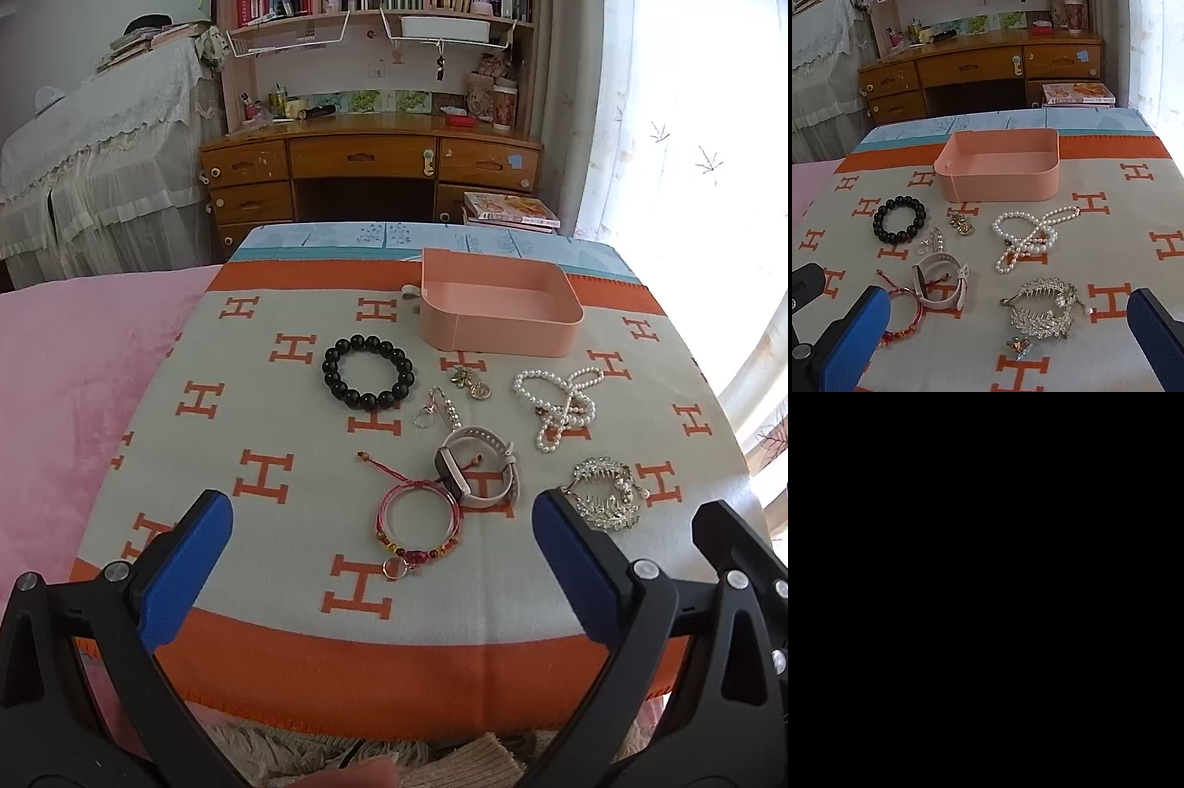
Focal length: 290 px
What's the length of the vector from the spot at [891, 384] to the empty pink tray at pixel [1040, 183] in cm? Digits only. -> 33.5
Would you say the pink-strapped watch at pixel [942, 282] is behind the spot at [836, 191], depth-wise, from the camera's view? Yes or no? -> No.
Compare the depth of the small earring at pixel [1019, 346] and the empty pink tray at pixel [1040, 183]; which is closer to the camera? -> small earring
